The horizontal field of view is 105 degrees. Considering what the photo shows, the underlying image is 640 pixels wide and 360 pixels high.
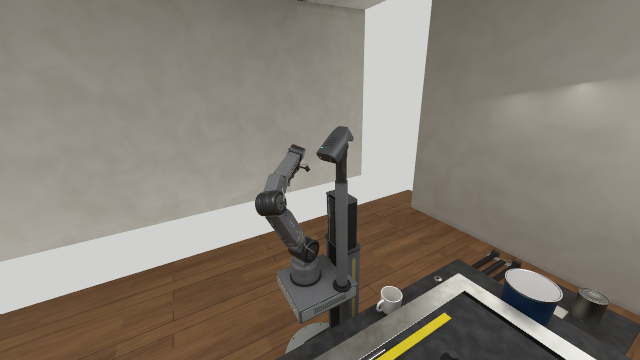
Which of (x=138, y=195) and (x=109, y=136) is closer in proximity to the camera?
(x=109, y=136)

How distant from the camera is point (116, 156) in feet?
10.290

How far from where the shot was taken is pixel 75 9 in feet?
8.561

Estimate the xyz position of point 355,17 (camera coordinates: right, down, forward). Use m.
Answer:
(0.601, -2.750, 4.172)

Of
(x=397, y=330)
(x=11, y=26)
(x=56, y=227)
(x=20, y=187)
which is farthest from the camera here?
(x=56, y=227)

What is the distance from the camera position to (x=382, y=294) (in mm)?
1099

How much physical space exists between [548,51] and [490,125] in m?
0.738

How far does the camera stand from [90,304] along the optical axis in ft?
7.379

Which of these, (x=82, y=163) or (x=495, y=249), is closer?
(x=495, y=249)

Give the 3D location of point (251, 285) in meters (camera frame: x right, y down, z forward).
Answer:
(-0.666, 1.026, 2.397)

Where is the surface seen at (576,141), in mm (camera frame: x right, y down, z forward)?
(2138, -321, 2055)

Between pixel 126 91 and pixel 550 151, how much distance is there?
457.1 cm

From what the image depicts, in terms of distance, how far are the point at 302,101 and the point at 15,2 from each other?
10.558ft

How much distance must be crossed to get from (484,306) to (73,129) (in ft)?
13.610

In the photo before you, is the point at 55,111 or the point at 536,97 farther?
the point at 55,111

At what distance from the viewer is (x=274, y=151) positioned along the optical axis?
13.633 ft

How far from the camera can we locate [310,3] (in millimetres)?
3752

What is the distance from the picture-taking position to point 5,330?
6.651ft

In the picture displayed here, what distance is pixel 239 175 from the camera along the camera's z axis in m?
3.981

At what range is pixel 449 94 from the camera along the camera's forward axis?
115.01 inches

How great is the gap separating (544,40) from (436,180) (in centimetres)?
173.9

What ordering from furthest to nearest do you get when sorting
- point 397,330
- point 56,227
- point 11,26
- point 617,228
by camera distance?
point 56,227 → point 11,26 → point 617,228 → point 397,330

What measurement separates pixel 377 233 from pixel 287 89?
2608 millimetres
